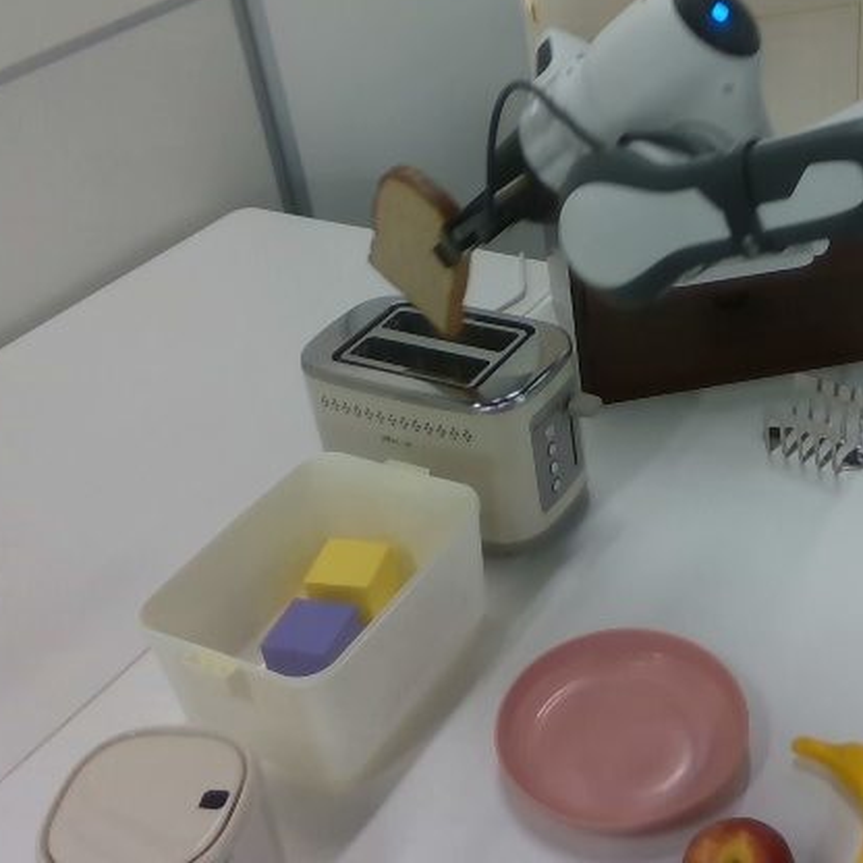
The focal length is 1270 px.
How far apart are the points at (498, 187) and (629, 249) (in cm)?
22.0
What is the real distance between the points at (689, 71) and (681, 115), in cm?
3.9
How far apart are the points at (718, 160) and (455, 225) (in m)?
0.303
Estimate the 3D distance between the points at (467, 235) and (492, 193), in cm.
3.8
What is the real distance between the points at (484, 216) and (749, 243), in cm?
30.5
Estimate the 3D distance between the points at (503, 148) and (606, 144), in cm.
11.0
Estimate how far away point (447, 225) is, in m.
0.975
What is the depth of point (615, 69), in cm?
83.3
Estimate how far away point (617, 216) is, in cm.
76.8
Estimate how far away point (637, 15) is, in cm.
81.9
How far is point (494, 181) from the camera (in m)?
0.961
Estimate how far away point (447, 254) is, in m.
1.055
